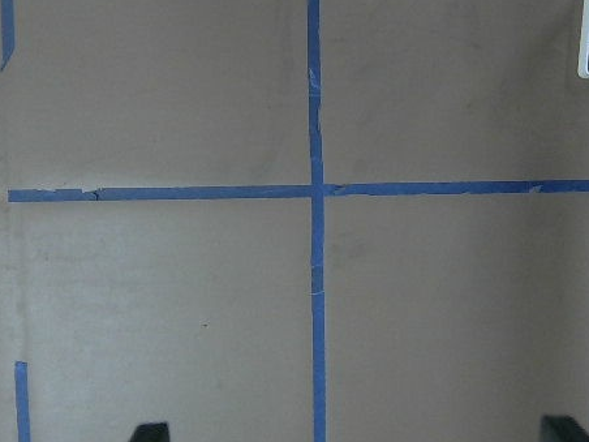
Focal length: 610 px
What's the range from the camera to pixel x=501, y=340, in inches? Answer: 19.7
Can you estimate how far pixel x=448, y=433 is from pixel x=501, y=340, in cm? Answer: 8.9
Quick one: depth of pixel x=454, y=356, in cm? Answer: 50.2
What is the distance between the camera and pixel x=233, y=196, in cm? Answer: 49.2
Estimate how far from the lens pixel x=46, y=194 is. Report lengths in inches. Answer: 19.4
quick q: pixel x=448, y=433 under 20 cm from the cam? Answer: No.
